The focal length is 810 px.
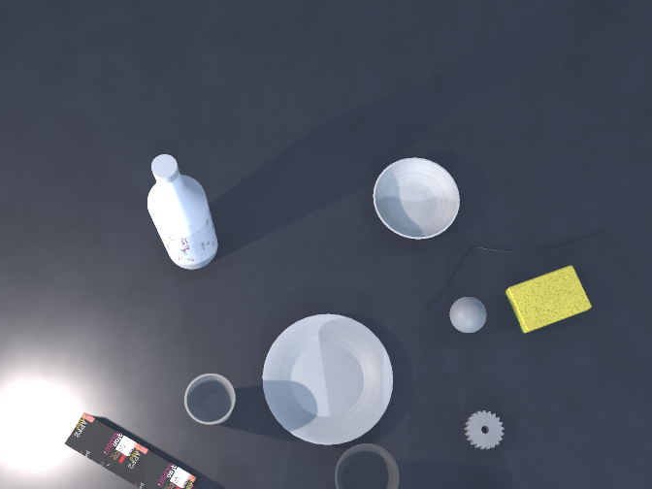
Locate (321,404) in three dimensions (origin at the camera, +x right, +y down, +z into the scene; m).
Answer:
(-0.006, 0.229, 1.170)

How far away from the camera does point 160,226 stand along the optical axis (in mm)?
1060

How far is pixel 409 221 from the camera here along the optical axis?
4.143 feet

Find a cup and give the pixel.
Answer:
(210,399)

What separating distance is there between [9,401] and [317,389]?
43.7cm

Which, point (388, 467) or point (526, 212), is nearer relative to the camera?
point (388, 467)

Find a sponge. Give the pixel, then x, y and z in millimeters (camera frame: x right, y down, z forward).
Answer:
[547,299], at (331, 82, 1213)

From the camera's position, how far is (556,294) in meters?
1.216

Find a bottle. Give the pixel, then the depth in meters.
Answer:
(181, 214), 1.034 meters

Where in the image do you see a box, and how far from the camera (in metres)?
(127, 457), 1.101 metres

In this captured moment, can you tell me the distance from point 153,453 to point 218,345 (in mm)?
179

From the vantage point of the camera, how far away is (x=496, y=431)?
3.802 ft

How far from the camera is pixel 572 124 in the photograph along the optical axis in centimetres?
133.2

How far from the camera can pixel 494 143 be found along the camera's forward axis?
4.316 feet

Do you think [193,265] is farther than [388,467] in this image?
Yes

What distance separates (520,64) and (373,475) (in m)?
0.713

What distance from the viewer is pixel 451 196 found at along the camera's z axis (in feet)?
4.139

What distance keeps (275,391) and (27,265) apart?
41.6 cm

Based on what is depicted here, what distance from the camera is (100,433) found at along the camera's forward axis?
3.638 feet

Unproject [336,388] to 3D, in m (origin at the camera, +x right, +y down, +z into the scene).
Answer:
(0.015, 0.208, 1.178)
